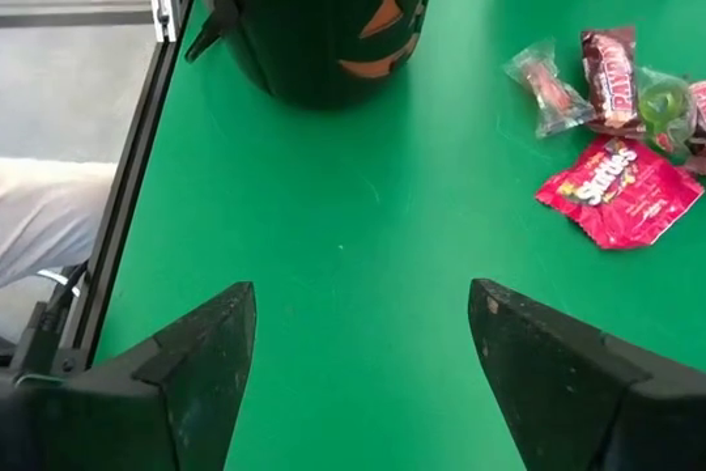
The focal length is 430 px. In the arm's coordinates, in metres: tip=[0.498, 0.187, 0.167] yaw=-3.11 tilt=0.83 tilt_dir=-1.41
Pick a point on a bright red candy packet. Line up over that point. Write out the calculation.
Bright red candy packet: at (622, 194)
Where the gripper would land: (374, 384)
Offset right in the picture ~ 0.165 m
Offset up in the picture ~ 0.112 m
Picture right, in the arm's axes = (cos(yaw), sin(yaw)) = (cos(-3.11), sin(-3.11)) = (-1.000, -0.032)
Picture up, in the arm's axes = (-sin(yaw), cos(yaw)) = (0.032, -1.000)
Move = offset right * picture right + offset up * picture up = 0.165 * (-1.000, -0.032) + 0.112 * (0.032, -1.000) = (-0.161, -0.117) m
Target = tip + move = (0.498, 0.187) + (-0.161, -0.117) = (0.337, 0.070) m
Distance to move = sqrt((-0.161)**2 + (-0.117)**2) = 0.199 m
Lined up to begin with (within 0.02 m)? 0.199 >= 0.02, so no
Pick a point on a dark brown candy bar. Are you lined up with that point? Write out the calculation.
Dark brown candy bar: at (607, 43)
Where the gripper would land: (374, 384)
Offset right in the picture ~ 0.177 m
Offset up in the picture ~ 0.223 m
Picture right, in the arm's axes = (cos(yaw), sin(yaw)) = (cos(-3.11), sin(-3.11)) = (-1.000, -0.032)
Picture up, in the arm's axes = (-sin(yaw), cos(yaw)) = (0.032, -1.000)
Move = offset right * picture right + offset up * picture up = 0.177 * (-1.000, -0.032) + 0.223 * (0.032, -1.000) = (-0.170, -0.229) m
Target = tip + move = (0.498, 0.187) + (-0.170, -0.229) = (0.328, -0.042) m
Distance to move = sqrt((-0.170)**2 + (-0.229)**2) = 0.285 m
Lined up (within 0.02 m)? 0.285 >= 0.02, so no
